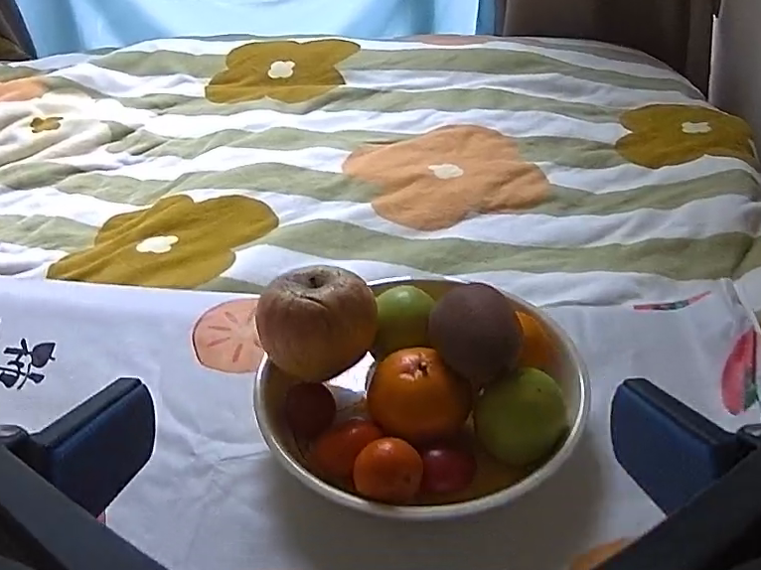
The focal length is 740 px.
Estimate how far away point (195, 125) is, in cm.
121.3
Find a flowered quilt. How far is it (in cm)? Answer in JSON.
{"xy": [562, 172], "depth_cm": 103.9}
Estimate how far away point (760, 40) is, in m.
1.247
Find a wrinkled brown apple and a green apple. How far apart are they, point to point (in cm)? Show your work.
Wrinkled brown apple: pixel (314, 315), depth ≈ 40.3 cm
Green apple: pixel (518, 418), depth ≈ 38.6 cm
Gap in the image plane ≈ 12.3 cm
Depth gap = 40.3 - 38.6 = 1.7 cm
Distance = √(gap in the image plane² + depth gap²) = √(12.3² + 1.7²) = 12.4 cm
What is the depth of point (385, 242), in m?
0.913
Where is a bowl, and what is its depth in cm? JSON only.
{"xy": [491, 491], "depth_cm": 38.1}
